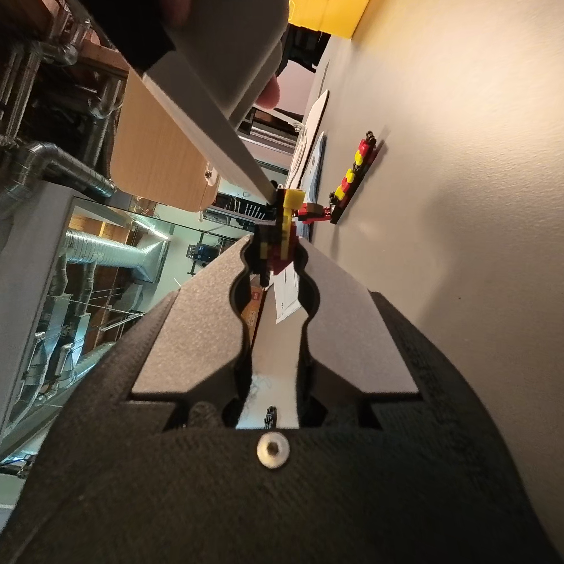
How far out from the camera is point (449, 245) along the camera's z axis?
11.3 cm

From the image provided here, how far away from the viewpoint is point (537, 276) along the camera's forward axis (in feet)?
0.260

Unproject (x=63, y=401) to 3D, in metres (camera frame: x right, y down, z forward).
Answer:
(-3.488, 1.883, 4.352)

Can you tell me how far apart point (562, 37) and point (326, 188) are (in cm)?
23.1

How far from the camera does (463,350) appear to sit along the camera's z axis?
9.7 cm

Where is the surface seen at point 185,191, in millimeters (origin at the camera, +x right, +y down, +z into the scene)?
(-192, -183, 525)

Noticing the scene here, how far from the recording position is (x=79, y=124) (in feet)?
10.130

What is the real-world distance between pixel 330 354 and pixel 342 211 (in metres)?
0.189

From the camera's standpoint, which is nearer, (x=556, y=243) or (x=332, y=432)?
(x=332, y=432)

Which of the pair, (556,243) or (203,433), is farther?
(556,243)

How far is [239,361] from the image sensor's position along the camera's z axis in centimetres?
7.2

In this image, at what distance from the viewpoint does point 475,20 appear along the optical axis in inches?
5.09

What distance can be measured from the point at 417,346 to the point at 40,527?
8.7 cm

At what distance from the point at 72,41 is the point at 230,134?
11.361ft

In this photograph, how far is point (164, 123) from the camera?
51.0 centimetres

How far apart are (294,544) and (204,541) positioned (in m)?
0.013

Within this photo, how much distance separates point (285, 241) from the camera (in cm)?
12.1

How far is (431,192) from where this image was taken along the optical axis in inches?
5.17

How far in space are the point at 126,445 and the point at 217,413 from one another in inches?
0.72

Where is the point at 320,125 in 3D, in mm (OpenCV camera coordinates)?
(66, -267, 442)
